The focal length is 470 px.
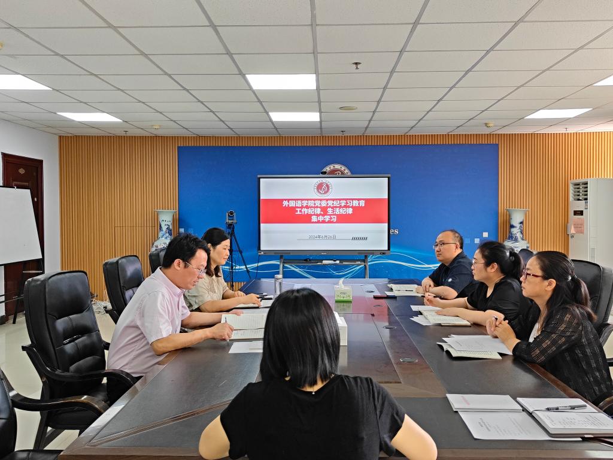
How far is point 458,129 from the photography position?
7348mm

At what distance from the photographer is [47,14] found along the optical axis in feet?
10.0

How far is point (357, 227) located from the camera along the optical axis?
7.68 meters

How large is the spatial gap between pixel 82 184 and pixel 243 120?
3358mm

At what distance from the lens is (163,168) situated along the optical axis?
7973 mm

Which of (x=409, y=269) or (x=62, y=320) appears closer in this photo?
(x=62, y=320)

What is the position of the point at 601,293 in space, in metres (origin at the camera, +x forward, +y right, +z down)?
(2.87, 1.79, 0.38)

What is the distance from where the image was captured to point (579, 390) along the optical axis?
1.96m

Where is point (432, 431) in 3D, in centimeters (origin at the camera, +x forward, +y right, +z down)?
(139, 37, 59)

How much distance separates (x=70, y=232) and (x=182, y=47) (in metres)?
5.56

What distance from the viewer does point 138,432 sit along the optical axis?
1.40m

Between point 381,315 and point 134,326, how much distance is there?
149 cm

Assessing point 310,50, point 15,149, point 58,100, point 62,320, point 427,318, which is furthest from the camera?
point 15,149

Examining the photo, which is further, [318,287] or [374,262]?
[374,262]

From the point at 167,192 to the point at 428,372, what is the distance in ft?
22.4

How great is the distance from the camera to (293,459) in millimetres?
1089

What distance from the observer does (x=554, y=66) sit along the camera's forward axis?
4.21m

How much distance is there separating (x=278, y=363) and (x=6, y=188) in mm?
6427

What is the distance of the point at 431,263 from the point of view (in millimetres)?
7922

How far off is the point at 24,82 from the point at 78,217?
3.81 m

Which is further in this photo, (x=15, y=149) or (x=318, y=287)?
(x=15, y=149)

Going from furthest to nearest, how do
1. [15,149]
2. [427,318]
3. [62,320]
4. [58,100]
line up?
[15,149] → [58,100] → [427,318] → [62,320]

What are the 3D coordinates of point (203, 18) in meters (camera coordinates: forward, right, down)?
(3.16, -0.69, -1.41)
